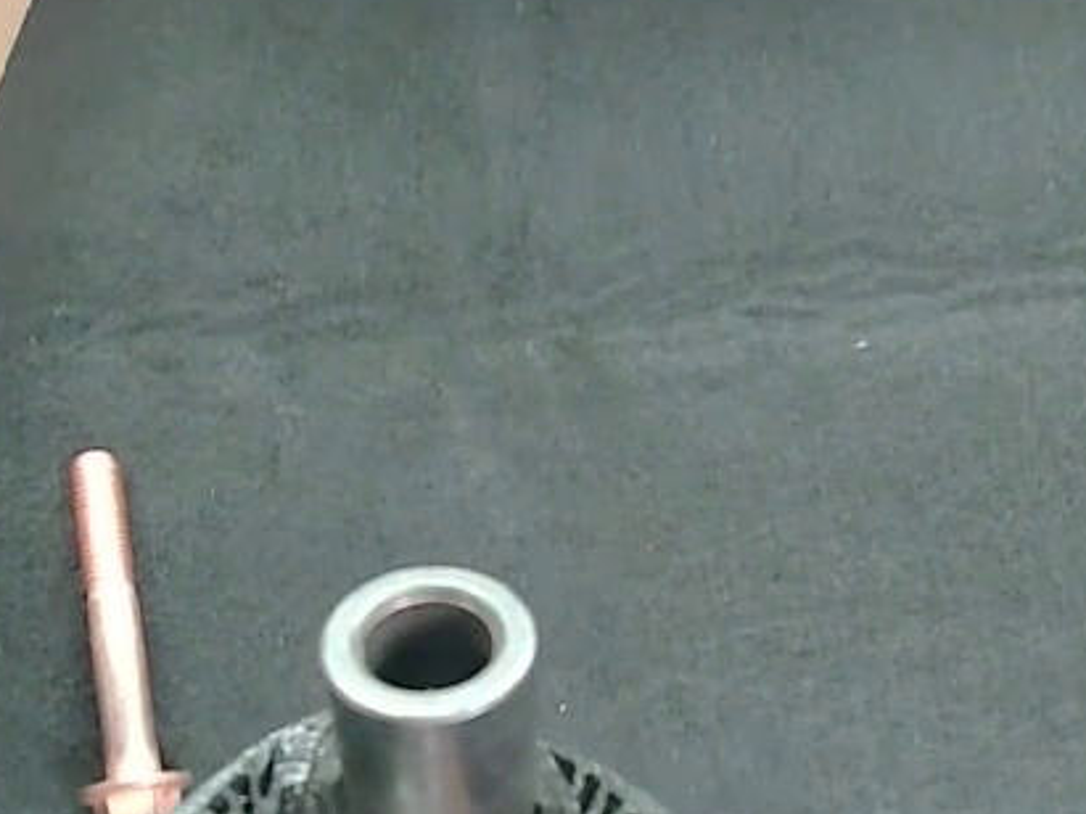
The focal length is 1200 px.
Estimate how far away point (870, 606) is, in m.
0.264
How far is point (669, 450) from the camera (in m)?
0.265
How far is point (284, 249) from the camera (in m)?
0.263
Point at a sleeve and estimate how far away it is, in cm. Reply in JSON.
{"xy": [434, 757], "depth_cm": 10.5}
